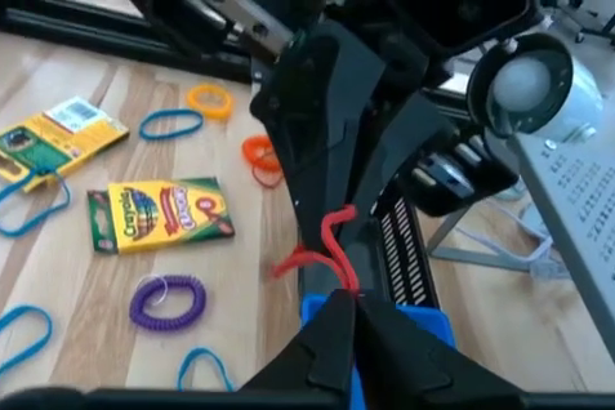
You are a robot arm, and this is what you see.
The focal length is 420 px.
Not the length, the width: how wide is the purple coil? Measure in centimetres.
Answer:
approx. 5.4 cm
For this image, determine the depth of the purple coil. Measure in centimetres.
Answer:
approx. 33.4 cm
